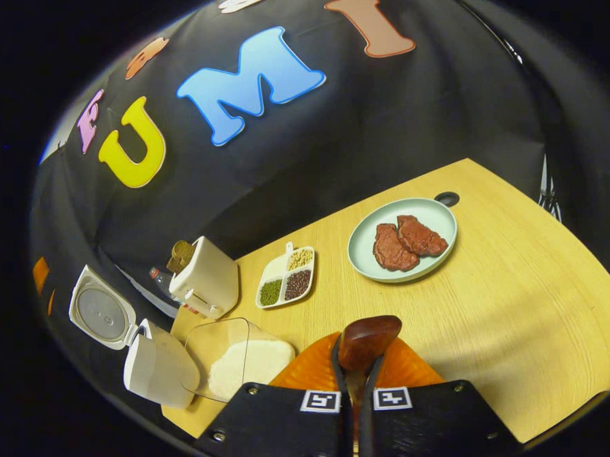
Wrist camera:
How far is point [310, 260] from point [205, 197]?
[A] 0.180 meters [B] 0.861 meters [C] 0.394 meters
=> C
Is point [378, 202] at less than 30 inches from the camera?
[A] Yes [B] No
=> A
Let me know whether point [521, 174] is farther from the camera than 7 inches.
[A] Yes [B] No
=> A
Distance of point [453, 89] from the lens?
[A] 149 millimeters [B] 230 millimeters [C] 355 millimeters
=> C
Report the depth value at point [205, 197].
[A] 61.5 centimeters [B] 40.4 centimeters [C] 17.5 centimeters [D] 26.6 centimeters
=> A
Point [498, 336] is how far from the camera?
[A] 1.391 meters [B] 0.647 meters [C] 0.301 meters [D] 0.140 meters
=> D
